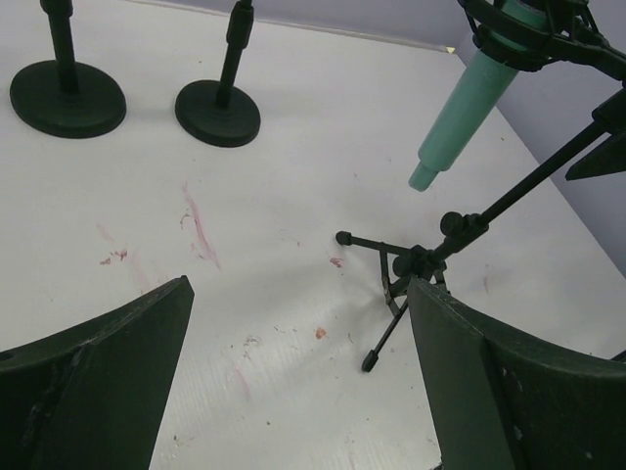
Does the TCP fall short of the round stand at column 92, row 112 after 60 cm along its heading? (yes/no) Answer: No.
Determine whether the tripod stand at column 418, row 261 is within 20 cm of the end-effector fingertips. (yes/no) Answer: No.
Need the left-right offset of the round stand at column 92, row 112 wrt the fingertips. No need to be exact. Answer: My estimate is 24 cm to the left.
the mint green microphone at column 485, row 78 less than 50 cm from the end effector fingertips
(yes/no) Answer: Yes.
